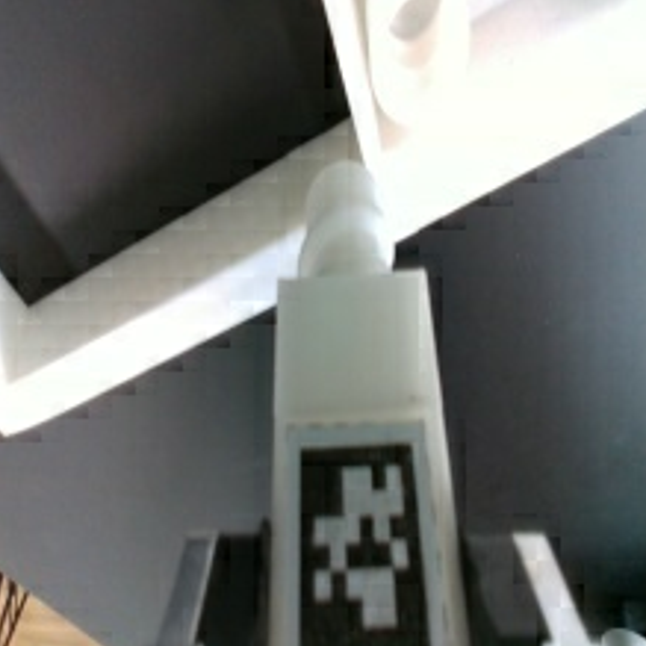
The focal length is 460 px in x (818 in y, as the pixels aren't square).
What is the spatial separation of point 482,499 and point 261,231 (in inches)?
9.66

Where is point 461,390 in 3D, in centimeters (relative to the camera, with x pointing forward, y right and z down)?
(29.6, 8.8, 2.4)

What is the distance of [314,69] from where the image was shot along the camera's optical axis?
190 millimetres

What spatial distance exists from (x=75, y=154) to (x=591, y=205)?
24.2cm

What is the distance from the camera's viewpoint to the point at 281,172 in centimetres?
20.6

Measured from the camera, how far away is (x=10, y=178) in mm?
210

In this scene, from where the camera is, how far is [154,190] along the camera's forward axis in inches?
8.50

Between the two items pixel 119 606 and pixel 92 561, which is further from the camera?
pixel 119 606

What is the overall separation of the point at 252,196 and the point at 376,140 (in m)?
0.063

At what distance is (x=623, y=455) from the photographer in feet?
1.113

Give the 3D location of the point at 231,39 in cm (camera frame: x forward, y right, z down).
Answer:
(18.4, -3.6, -6.3)

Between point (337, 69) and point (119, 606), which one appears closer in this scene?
point (337, 69)

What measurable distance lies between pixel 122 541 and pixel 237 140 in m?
0.250

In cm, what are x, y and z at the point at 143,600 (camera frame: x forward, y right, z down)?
(42.5, -16.2, 14.1)

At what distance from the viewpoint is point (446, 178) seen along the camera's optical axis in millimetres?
179

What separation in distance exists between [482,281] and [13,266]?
0.791 ft

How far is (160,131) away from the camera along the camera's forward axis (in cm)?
20.2

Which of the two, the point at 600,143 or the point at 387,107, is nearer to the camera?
the point at 387,107

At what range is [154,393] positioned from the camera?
11.30 inches

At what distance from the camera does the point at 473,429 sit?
317mm

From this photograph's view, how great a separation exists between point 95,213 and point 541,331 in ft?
0.794

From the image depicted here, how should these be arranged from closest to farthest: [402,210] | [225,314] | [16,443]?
[402,210] → [225,314] → [16,443]

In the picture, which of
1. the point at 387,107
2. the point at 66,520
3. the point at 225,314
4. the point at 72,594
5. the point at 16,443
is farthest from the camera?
the point at 72,594
